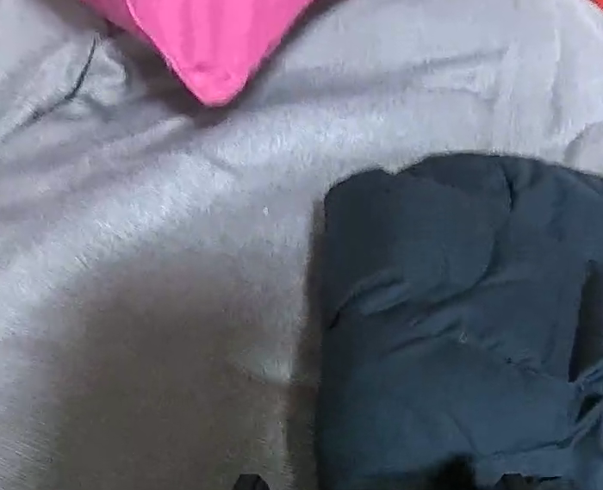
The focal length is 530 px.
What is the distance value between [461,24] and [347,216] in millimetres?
253

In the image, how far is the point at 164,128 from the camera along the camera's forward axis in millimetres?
305

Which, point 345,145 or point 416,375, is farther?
point 345,145

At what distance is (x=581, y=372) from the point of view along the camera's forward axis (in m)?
0.138

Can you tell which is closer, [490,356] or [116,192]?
[490,356]

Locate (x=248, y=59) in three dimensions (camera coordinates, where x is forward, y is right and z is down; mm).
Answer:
(270, -30, -99)

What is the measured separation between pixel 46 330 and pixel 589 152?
34.3cm

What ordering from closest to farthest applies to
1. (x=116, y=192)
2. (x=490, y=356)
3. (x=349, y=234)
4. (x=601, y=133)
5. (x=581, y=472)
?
1. (x=581, y=472)
2. (x=490, y=356)
3. (x=349, y=234)
4. (x=116, y=192)
5. (x=601, y=133)

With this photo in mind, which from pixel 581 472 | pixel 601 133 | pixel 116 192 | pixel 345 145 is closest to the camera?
pixel 581 472

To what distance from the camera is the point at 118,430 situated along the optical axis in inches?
6.70

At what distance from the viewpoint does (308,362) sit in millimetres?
193

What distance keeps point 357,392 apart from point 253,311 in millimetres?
76

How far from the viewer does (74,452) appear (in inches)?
6.42

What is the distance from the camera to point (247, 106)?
0.306 m

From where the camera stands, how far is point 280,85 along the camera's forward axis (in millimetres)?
338

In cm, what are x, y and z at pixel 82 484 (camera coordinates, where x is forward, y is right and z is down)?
(15.5, -7.7, 7.6)

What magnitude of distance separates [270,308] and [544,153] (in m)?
0.223

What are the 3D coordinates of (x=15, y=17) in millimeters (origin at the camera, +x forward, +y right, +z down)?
(340, -223, -185)

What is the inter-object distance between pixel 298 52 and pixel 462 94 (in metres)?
0.121

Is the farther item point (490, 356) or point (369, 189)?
point (369, 189)

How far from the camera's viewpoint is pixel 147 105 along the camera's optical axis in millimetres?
341

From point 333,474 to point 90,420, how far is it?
9.5 cm

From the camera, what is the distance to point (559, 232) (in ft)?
0.696
